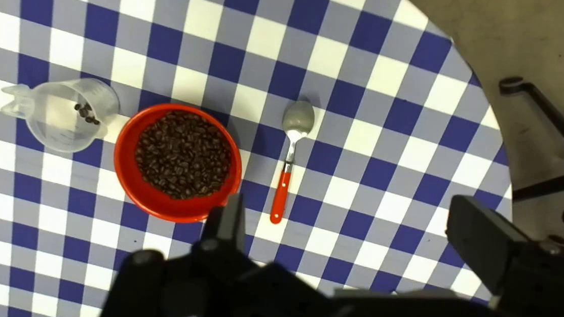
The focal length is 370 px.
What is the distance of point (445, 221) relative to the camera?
55.4 centimetres

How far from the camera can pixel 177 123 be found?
492 millimetres

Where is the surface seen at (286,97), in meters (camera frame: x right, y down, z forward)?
(0.005, -0.080, 0.493)

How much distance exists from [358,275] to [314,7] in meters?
0.402

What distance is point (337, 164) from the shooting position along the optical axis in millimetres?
525

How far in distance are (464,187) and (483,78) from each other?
0.837 meters

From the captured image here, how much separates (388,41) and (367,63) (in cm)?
3.5

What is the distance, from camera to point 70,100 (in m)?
0.491

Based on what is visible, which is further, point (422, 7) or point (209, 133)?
point (422, 7)

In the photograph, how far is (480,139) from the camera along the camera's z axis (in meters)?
0.510

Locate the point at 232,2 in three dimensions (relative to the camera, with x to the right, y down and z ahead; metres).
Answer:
(-0.060, -0.189, 0.453)

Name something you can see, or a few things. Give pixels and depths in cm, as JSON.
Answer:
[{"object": "spoon", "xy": [281, 193], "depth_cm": 53.2}, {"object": "jug", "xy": [103, 96], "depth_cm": 46.7}]

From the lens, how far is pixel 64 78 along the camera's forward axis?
1.598 ft

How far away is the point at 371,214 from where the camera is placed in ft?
1.813

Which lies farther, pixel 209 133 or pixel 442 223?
pixel 442 223

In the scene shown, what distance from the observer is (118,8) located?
45.6cm

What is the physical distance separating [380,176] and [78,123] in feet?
1.388

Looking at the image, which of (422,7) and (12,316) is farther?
(422,7)
